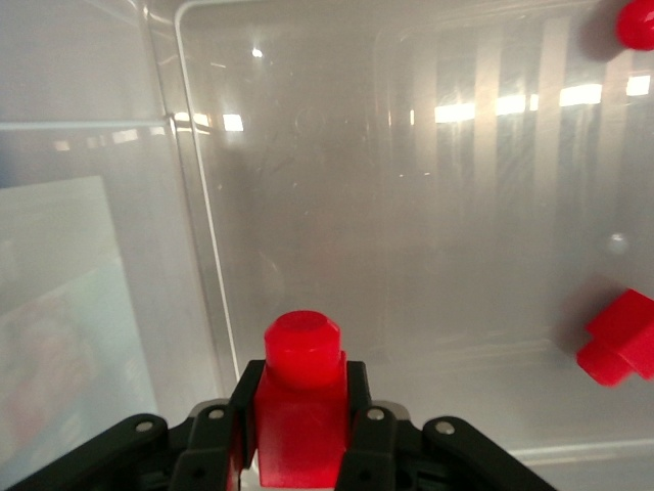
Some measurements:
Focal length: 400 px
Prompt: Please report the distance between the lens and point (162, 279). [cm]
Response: The camera is 24.9 cm from point (162, 279).

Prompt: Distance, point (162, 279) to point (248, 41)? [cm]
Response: ~14.9 cm

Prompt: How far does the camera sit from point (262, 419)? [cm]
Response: Estimated at 12.8 cm.

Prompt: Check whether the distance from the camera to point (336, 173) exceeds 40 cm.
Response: no

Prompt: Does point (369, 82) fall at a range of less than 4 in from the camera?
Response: no

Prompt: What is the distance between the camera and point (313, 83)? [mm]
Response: Point (313, 83) sits about 217 mm away.

